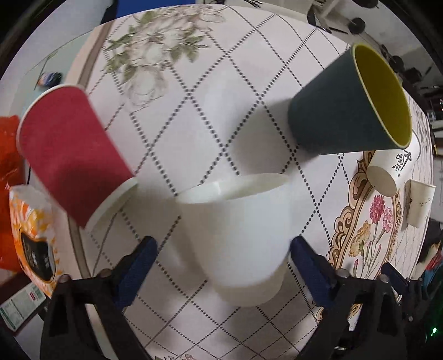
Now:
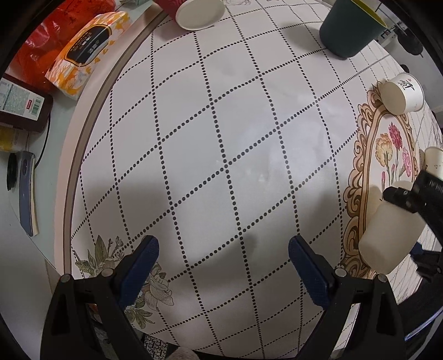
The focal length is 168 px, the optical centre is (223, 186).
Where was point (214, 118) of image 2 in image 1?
hidden
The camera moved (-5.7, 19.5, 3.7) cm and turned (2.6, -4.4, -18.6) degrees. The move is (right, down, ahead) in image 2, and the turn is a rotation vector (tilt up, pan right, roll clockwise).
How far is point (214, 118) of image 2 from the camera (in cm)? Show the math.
In image 1: hidden, so can't triangulate
Depth ≈ 23.6 cm
